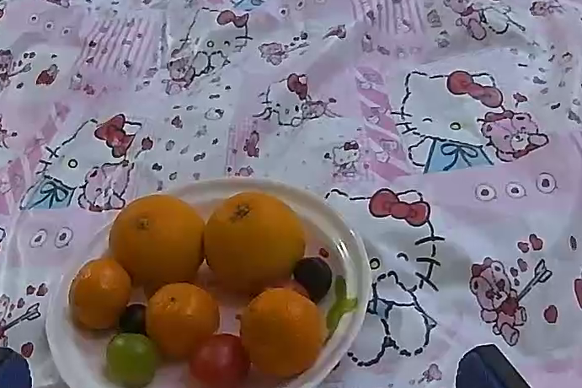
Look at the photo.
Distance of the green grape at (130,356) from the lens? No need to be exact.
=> 28 centimeters.
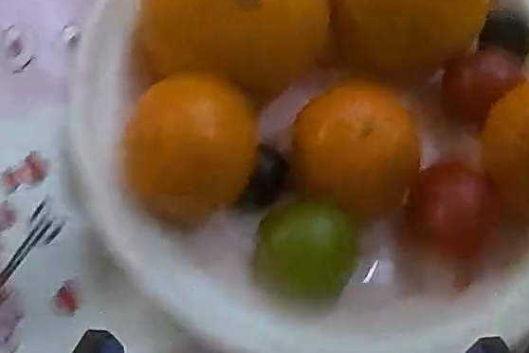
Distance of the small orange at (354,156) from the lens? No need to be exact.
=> 18 centimeters.
